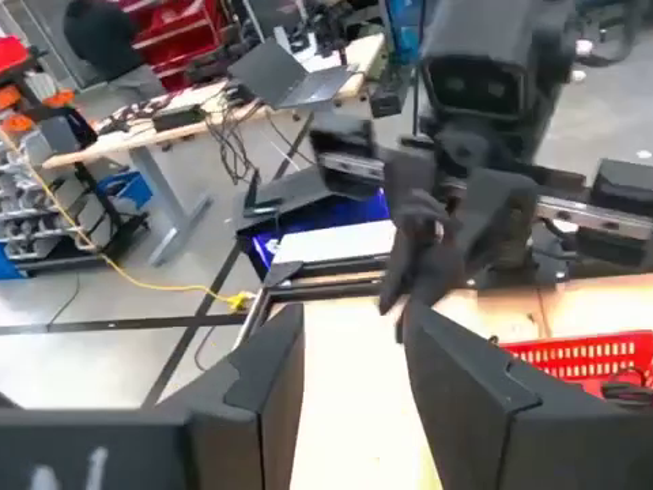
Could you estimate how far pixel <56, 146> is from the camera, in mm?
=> Roughly 2385 mm
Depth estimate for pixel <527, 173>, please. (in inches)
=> Roughly 9 in
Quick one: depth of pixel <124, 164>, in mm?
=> Roughly 3541 mm
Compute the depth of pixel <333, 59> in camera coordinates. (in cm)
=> Roughly 209 cm
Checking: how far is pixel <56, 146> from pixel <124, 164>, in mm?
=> Roughly 1172 mm
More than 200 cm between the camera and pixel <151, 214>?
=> Yep
